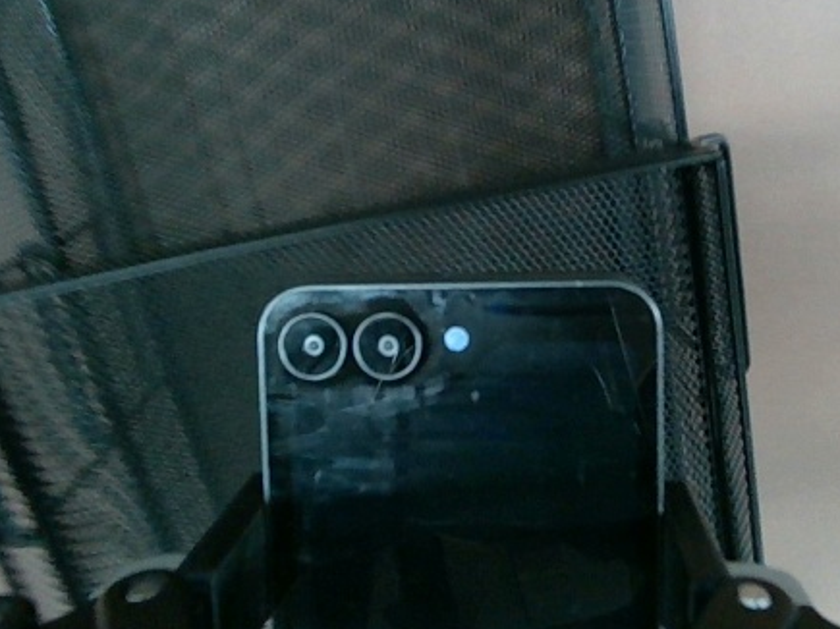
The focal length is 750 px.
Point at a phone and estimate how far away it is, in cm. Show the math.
Pixel: (464, 435)
Edge pixels: (265, 492), (663, 486)
Apparent span = √((663 - 265)² + (492 - 486)²) = 398 px
True span ≈ 7.5 cm
Depth = focal length · true span / apparent span = 750 · 7.5 / 398 = 14.1 cm
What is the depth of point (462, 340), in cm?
14.2
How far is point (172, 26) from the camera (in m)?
0.337
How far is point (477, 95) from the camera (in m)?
0.366
